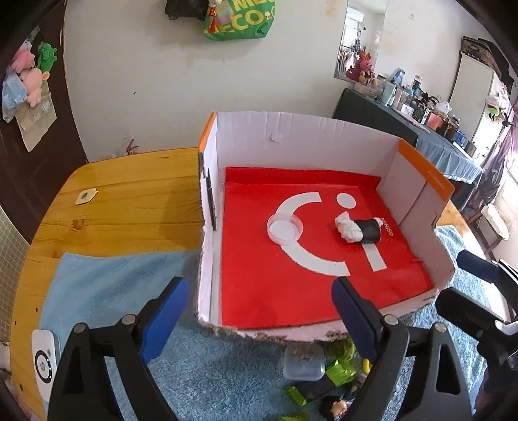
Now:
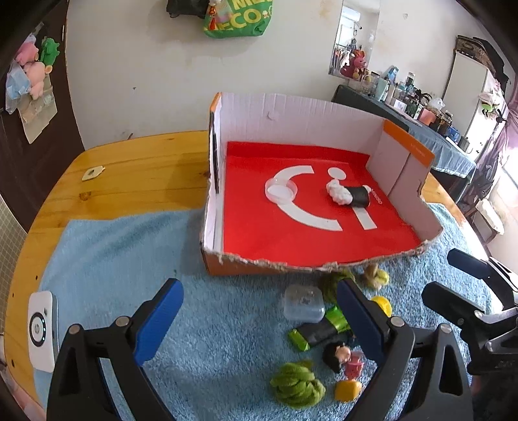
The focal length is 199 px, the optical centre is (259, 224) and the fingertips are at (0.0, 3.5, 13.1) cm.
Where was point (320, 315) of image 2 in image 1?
[320, 375]
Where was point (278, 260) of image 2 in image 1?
[279, 325]
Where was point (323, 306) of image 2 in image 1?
[323, 366]
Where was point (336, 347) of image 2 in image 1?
[333, 403]
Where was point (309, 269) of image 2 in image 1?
[309, 340]
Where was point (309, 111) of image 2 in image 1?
[317, 132]
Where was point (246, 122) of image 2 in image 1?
[247, 145]
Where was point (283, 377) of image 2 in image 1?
out of view
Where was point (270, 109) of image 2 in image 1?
[273, 130]
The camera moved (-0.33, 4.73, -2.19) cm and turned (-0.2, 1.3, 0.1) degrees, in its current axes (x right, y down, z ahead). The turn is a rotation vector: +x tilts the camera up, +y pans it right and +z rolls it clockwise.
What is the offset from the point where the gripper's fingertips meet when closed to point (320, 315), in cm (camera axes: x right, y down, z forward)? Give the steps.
Match in image 1: (320, 375)
Lens distortion: too large to triangulate
Depth by eye ≈ 14.5 cm
Right of the camera ≈ 5.0 cm
Down from the camera ≈ 7.4 cm
From the fingertips = (right, down, depth) - fingertips = (5.0, 7.4, 14.5) - (0.0, 3.5, 13.1) = (5.0, 3.9, 1.4) cm
Between the fingers? no
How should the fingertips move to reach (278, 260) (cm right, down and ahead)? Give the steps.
Match in image 1: (279, 325)
Lens distortion: too large to triangulate
Depth by eye ≈ 18.7 cm
Right of the camera = (x - centre x) × depth / focal length = (278 - 259) × 18.7 / 199 = 1.8 cm
Down from the camera = (y - centre y) × depth / focal length = (260 - 224) × 18.7 / 199 = 3.4 cm
From the fingertips = (right, down, depth) - fingertips = (1.8, 3.4, 18.7) - (0.0, 3.5, 13.1) = (1.8, -0.1, 5.6) cm
Between the fingers? no
